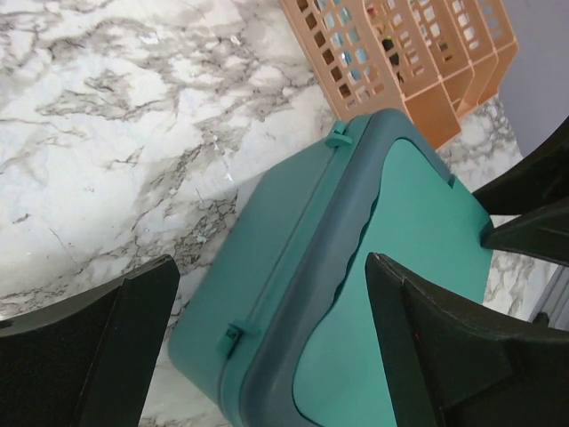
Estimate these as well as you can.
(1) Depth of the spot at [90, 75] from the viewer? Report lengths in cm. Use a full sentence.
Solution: Relative to the camera, the spot at [90, 75] sits at a depth of 27.3 cm.
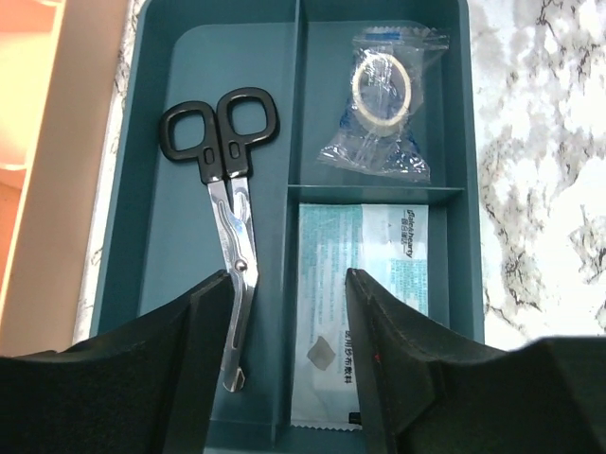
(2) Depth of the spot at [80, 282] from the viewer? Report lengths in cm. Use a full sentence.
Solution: Relative to the camera, the spot at [80, 282] sits at a depth of 18.2 cm.
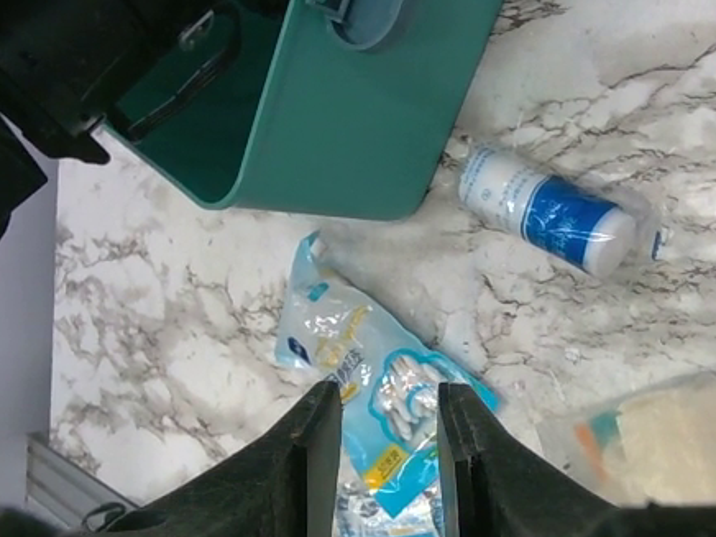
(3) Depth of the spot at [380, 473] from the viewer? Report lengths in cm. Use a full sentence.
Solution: Relative to the camera, the spot at [380, 473] sits at a depth of 35.1 cm.
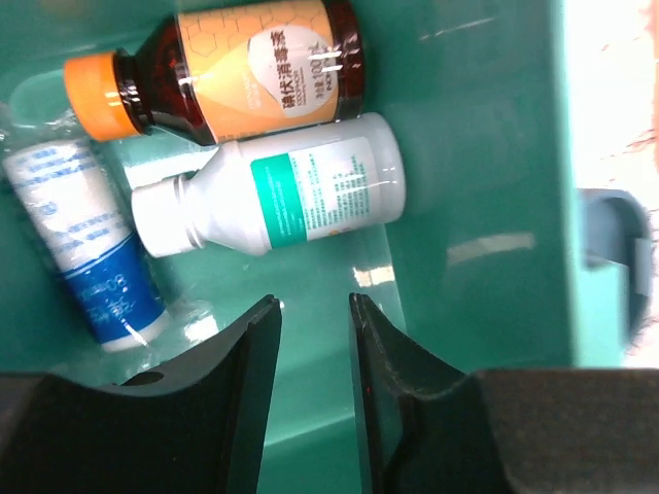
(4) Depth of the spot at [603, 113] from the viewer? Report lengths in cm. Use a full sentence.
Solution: Relative to the camera, the spot at [603, 113] sits at a depth of 20.9 cm.
